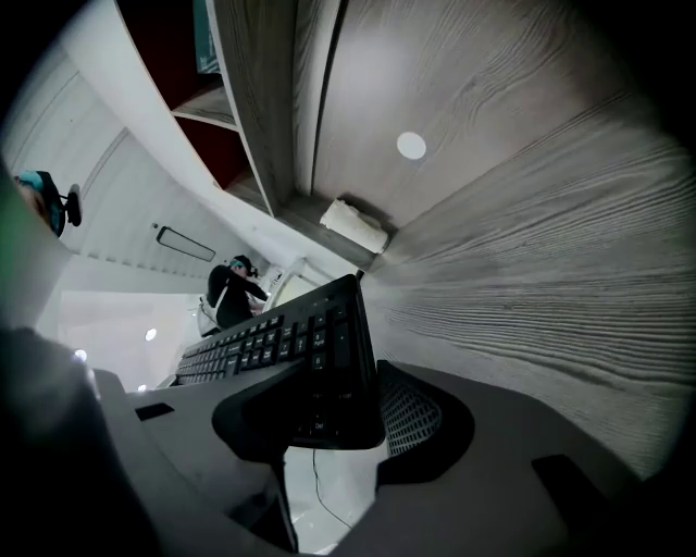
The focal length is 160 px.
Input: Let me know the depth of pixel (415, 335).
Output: 17.5cm.
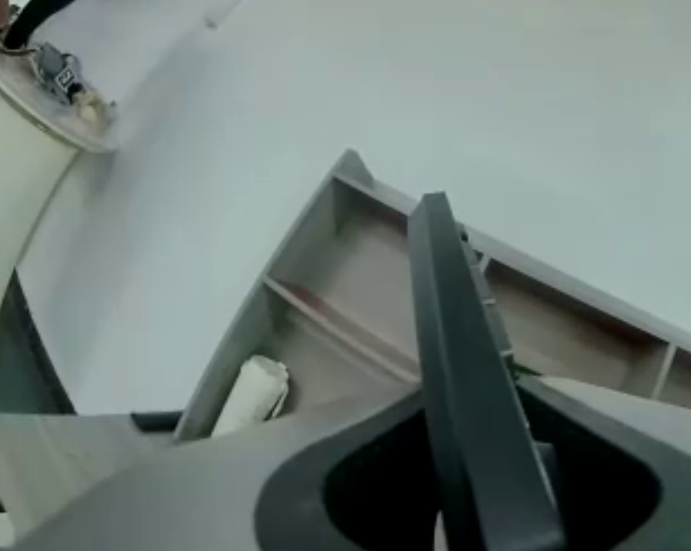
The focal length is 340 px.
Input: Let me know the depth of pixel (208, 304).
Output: 80.5cm.
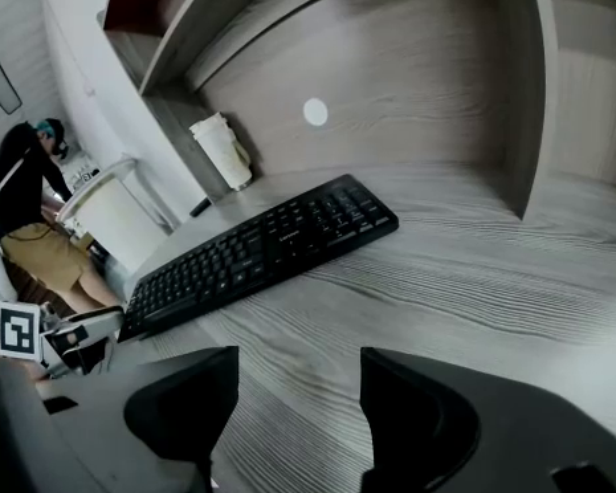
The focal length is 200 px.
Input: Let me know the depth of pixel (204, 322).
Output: 20.9cm.
